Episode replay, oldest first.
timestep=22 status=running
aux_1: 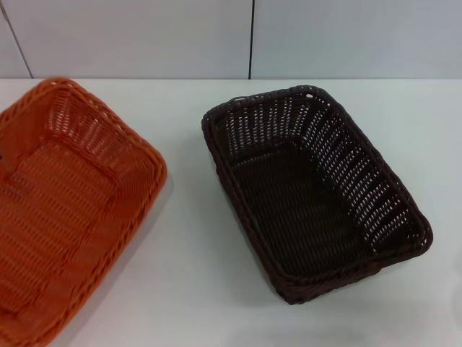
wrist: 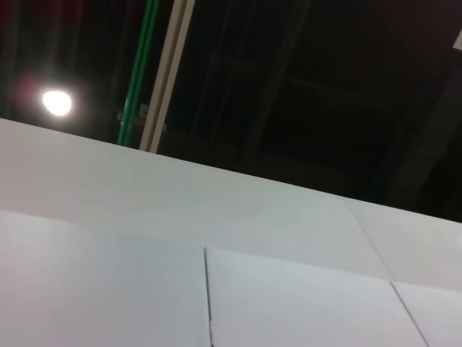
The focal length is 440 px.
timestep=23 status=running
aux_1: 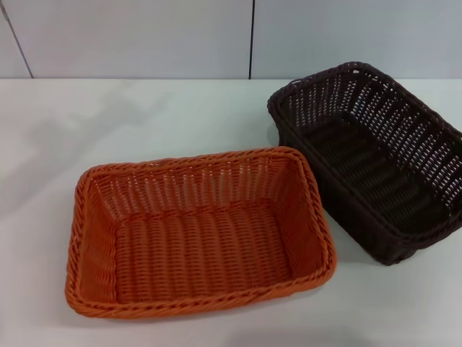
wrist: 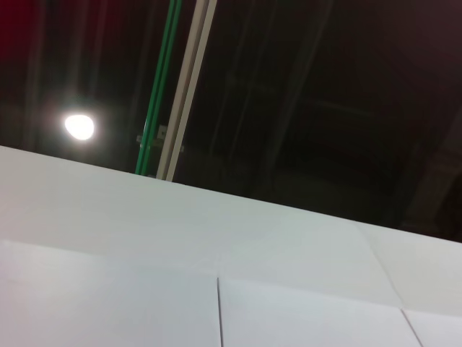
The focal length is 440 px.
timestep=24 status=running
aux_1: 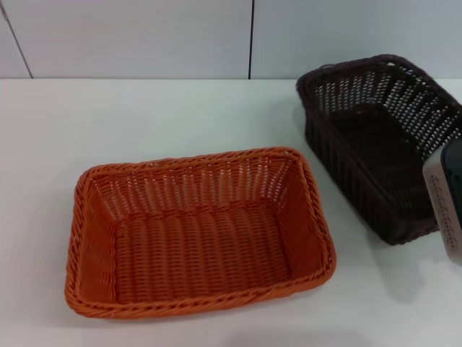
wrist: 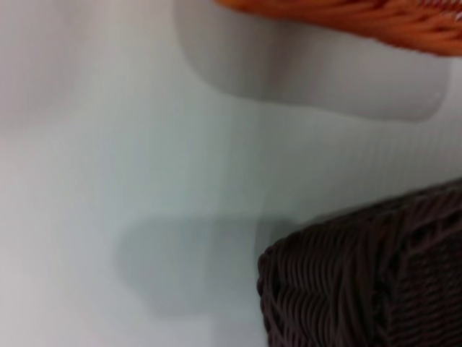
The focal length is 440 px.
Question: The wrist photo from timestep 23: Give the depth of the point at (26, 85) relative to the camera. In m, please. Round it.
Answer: ~2.2 metres

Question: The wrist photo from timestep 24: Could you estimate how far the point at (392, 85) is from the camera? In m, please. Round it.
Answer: ~0.3 metres

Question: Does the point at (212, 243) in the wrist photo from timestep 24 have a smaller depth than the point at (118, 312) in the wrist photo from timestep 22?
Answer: Yes

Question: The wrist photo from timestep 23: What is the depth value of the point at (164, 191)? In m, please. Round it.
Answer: ~1.1 metres

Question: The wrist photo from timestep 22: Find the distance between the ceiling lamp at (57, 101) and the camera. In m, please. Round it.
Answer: ~2.3 metres

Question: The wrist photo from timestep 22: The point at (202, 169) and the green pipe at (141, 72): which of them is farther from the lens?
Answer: The green pipe at (141, 72)

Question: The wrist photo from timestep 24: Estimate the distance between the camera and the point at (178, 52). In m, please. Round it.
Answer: ~0.2 metres

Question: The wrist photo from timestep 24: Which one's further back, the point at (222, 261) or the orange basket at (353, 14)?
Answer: The point at (222, 261)

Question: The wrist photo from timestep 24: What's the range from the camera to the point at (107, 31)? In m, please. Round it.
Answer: ~0.2 metres

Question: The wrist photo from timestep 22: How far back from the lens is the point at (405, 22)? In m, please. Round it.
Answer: ~2.3 metres

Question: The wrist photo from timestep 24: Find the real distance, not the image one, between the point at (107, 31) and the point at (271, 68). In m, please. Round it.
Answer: ~0.1 metres

